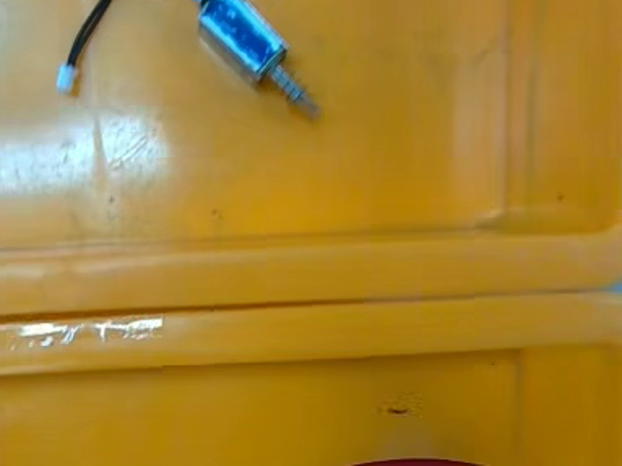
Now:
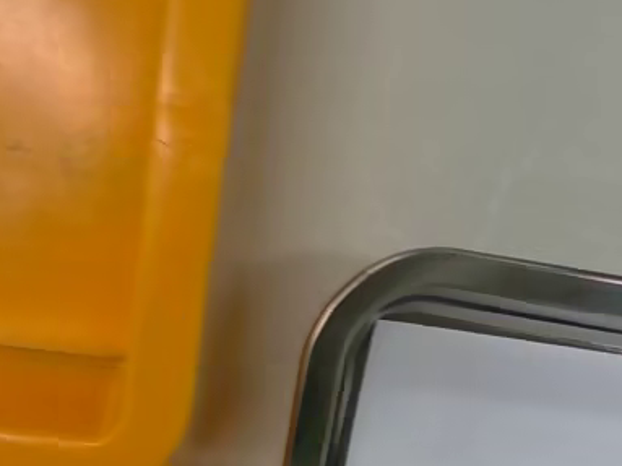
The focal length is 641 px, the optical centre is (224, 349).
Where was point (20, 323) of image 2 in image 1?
[408, 207]
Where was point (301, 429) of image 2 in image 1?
out of view
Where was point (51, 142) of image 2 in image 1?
[421, 41]
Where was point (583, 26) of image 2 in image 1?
out of view
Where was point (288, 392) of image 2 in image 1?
out of view
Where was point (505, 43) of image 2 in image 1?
out of view
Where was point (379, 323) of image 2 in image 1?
out of view
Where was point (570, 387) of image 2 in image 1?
out of view
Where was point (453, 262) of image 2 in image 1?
out of view
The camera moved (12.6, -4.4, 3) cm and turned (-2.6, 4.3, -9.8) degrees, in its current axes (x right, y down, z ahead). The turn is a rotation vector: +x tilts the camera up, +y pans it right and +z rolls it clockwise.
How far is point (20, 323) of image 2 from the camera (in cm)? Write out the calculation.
Same point in image 1: (408, 207)
Lens distortion: small
With the camera's turn undone = (408, 207) rotated by (2.6, -4.3, 9.8) degrees = (382, 209)
Disparity in x = 382 − 20 = 362 px
Pixels from centre = 382 − 224 = 158 px
Depth = (focal length × move right − pixels from centre × move ahead) / disparity = (641 × 12.6 − 158 × 3) / 362 = (8076.6 − 474) / 362 = 7602.6 / 362 = 21.0 cm
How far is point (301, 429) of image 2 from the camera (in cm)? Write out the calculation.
Same point in image 1: out of view, so can't triangulate
Estimated depth ≈ 18.8 cm
